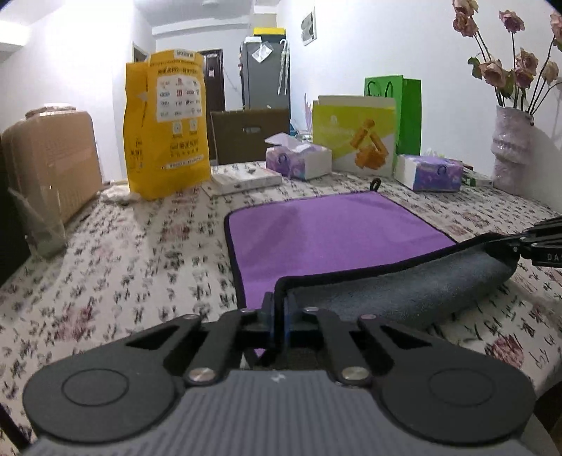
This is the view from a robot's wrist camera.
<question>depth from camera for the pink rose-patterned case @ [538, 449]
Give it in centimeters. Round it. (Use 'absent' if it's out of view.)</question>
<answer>absent</answer>
<question>How far is pixel [478, 344] from where the picture was taken? Give it in centimeters. Round it.</question>
<answer>16 cm.</answer>
<question>Estimate the camera's range to pixel [363, 292]. Give it in centimeters. Round it.</question>
<answer>18 cm.</answer>
<question>Where in the image do you see the purple towel, and how far from the camera (in centimeters)? (Use 'absent' if it's out of view.)</question>
<answer>[327, 235], 33 cm</answer>
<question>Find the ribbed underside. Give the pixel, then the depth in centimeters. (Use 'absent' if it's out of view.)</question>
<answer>absent</answer>
